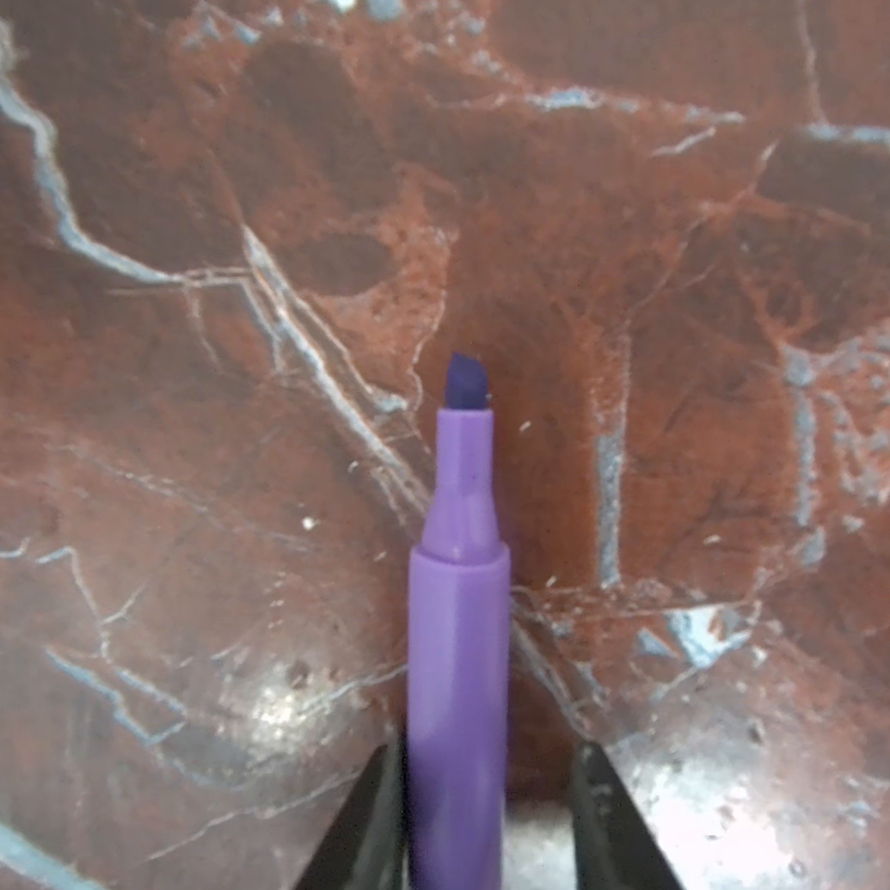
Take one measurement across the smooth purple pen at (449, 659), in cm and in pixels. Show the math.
Physical size ≈ 1.5 cm
Endpoints: (408, 659), (508, 661)
Apparent size = √((508 - 408)² + (661 - 659)²) = 100 px
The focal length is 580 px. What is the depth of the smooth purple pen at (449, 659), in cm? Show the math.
Distance from the camera = focal length · physical size / apparent size = 580 · 1.5 / 100 = 8.7 cm
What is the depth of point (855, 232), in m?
0.09
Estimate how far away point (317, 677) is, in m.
0.10
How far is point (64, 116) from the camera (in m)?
0.09
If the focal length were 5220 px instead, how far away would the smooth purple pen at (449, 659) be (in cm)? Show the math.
Distance from the camera = focal length · physical size / apparent size = 5220 · 1.5 / 100 = 78.3 cm
